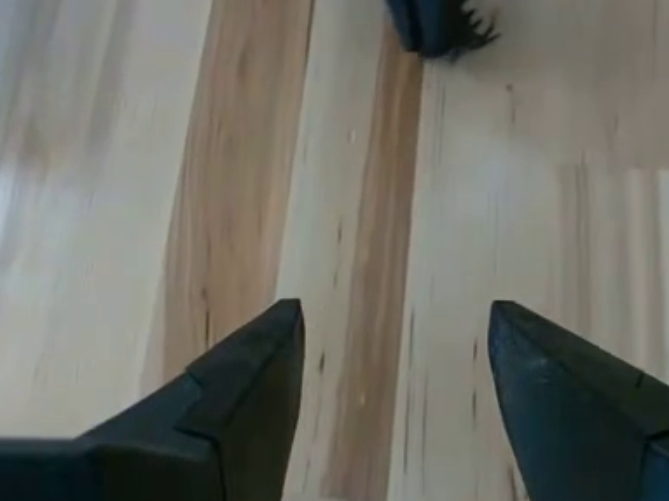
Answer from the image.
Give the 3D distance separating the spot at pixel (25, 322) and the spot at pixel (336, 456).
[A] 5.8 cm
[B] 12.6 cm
B
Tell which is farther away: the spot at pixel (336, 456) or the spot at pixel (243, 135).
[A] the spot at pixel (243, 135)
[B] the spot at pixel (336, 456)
A
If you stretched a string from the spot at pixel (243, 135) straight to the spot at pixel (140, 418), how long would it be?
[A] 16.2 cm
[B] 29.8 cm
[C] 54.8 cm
A
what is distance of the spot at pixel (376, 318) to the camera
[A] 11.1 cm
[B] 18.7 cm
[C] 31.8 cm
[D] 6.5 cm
B
